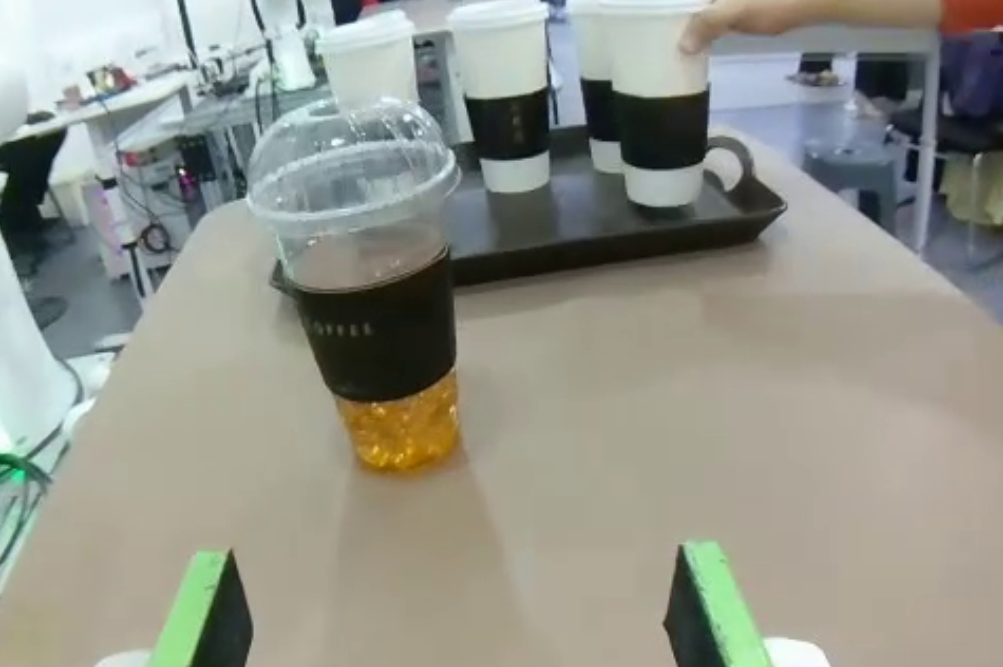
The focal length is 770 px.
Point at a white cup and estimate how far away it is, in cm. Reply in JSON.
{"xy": [501, 32], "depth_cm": 60.1}
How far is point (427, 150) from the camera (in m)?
0.307
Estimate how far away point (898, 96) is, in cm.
369.5
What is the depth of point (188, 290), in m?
0.617
